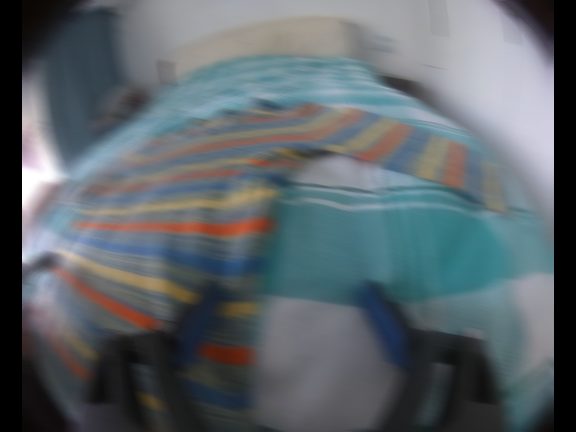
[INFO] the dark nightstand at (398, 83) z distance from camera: 40 in
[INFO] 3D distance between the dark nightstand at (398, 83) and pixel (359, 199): 58 in
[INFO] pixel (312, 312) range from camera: 4 in
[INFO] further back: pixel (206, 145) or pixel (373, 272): pixel (206, 145)
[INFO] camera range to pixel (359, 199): 6 in
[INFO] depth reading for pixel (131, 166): 12 in
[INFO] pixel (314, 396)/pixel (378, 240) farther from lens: pixel (378, 240)
